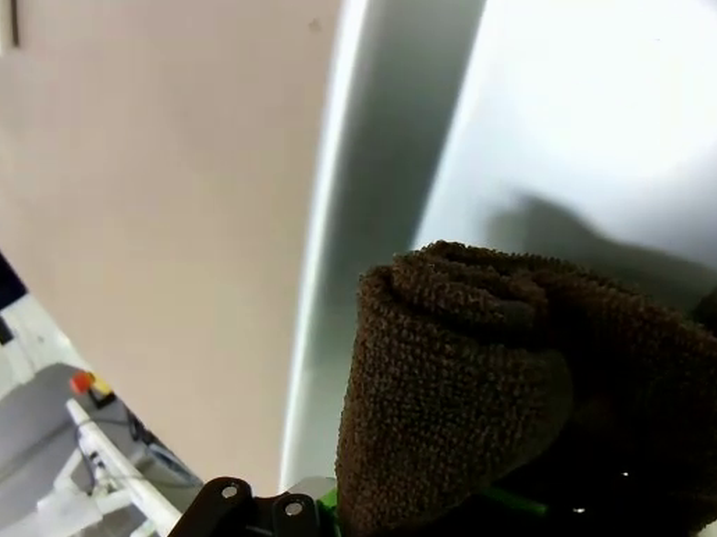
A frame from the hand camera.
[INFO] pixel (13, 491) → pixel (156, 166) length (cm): 348.4
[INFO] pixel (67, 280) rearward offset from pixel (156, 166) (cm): 17.0
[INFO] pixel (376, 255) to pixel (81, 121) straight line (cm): 19.5
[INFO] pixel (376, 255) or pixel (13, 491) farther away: pixel (13, 491)
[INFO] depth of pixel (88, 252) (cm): 30.3
